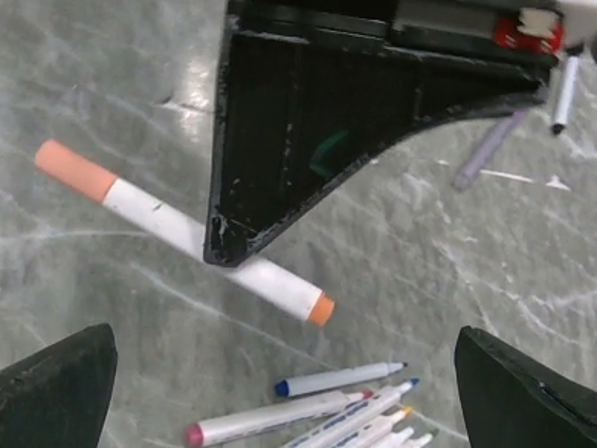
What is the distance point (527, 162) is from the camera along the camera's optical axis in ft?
1.503

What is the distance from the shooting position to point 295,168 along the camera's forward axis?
201 millimetres

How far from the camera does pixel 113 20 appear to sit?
362 millimetres

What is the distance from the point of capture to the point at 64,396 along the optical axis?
0.120 metres

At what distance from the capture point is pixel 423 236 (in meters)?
0.405

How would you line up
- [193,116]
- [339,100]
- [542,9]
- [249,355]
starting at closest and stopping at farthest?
1. [542,9]
2. [339,100]
3. [249,355]
4. [193,116]

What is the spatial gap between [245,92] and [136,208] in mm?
61

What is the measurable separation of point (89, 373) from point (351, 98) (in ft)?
0.368

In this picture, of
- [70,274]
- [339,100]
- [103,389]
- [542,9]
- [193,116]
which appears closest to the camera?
[103,389]

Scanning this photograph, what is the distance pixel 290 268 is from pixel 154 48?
15.5 centimetres

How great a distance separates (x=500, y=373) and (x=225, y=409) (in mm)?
237

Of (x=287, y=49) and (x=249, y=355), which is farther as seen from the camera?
(x=249, y=355)

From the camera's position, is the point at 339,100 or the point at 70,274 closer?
the point at 339,100

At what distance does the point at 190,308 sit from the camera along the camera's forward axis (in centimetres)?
33.4

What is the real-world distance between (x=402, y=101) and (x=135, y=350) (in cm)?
20.5

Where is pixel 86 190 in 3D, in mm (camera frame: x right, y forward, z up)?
(-78, 222, 12)

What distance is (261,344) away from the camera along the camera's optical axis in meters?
0.344

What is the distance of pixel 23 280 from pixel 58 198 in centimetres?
4.8

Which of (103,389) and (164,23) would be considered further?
(164,23)

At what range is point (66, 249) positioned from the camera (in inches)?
12.50

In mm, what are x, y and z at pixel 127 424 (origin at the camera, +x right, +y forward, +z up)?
(-89, 305, -104)

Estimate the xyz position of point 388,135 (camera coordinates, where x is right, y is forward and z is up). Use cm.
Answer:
(2.9, 19.3, 2.8)

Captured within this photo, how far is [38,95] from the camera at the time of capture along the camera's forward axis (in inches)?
13.15
